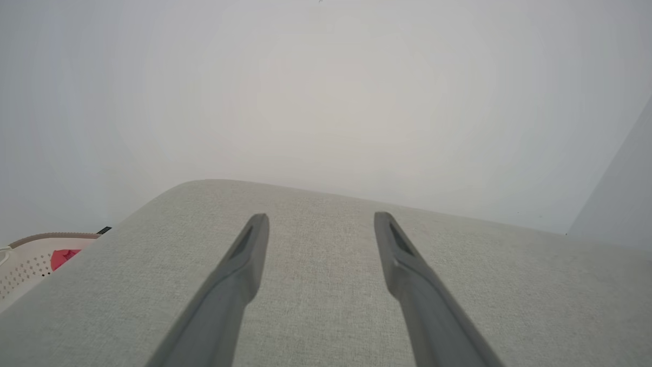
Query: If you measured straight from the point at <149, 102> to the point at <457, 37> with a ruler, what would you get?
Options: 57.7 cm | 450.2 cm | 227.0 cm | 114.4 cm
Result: 57.7 cm
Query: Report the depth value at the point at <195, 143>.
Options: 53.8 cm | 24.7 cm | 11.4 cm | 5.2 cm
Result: 53.8 cm
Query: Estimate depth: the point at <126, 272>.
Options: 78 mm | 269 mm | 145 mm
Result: 269 mm
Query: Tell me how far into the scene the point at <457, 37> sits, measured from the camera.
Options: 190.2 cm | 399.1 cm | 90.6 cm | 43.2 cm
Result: 43.2 cm
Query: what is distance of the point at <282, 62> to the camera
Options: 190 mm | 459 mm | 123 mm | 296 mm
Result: 459 mm
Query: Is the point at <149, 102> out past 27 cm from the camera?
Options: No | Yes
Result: Yes
